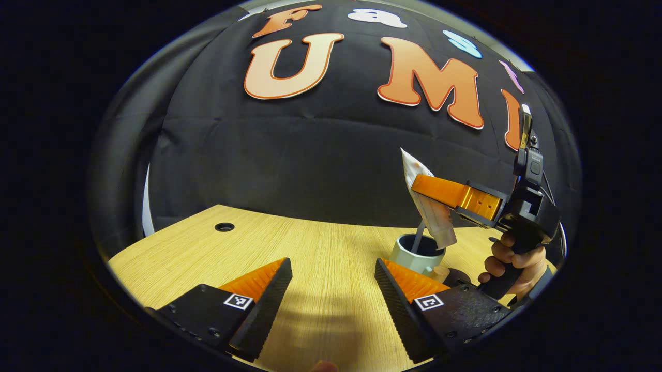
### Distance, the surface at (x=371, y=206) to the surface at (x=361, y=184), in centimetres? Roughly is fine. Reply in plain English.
Best guess: 4 cm.

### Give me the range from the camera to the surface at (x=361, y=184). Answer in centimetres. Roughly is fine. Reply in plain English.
Estimated at 20 cm.

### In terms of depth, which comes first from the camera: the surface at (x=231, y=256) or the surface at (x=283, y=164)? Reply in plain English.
the surface at (x=231, y=256)

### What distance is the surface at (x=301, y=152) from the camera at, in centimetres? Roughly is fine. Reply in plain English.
Somewhere near 19 cm.

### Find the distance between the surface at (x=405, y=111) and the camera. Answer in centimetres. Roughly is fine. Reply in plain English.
That's 16 cm.

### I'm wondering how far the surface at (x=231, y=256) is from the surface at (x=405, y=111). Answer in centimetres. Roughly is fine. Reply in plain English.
Just about 25 cm.

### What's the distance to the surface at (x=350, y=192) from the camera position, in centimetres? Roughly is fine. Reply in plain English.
That's 20 cm.

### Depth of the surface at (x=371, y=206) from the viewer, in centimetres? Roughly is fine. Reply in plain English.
The surface at (x=371, y=206) sits about 21 cm away.

